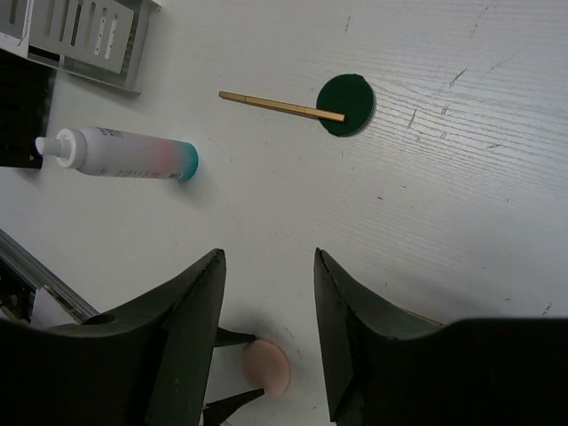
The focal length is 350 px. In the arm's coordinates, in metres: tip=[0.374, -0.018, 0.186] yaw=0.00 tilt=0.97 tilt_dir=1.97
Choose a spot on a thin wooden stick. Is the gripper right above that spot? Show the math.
Thin wooden stick: at (269, 104)
Where the gripper would land: (376, 234)
Error right in the picture ≈ -0.104 m
Error up in the picture ≈ 0.123 m
Picture right, in the arm's axes = (cos(yaw), sin(yaw)) = (cos(0.00), sin(0.00)) = (1.000, 0.000)
Picture up, in the arm's axes = (-sin(yaw), cos(yaw)) = (0.000, 1.000)
Move = error right × picture right + error up × picture up = -0.104 × (1.000, 0.000) + 0.123 × (0.000, 1.000) = (-0.104, 0.123) m
Target = tip + move = (0.374, -0.018) + (-0.104, 0.123) = (0.270, 0.105) m
Length of the move = √((-0.104)² + 0.123²) = 0.161 m
Lined up (within 0.02 m)? 0.161 ≥ 0.02, so no
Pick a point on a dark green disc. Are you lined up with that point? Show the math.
Dark green disc: at (348, 95)
Where the gripper would land: (376, 234)
Error right in the picture ≈ -0.025 m
Error up in the picture ≈ 0.120 m
Picture right, in the arm's axes = (cos(yaw), sin(yaw)) = (cos(0.00), sin(0.00)) = (1.000, 0.000)
Picture up, in the arm's axes = (-sin(yaw), cos(yaw)) = (0.000, 1.000)
Move = error right × picture right + error up × picture up = -0.025 × (1.000, 0.000) + 0.120 × (0.000, 1.000) = (-0.025, 0.120) m
Target = tip + move = (0.374, -0.018) + (-0.025, 0.120) = (0.349, 0.102) m
Length of the move = √((-0.025)² + 0.120²) = 0.123 m
Lined up (within 0.02 m)? 0.123 ≥ 0.02, so no
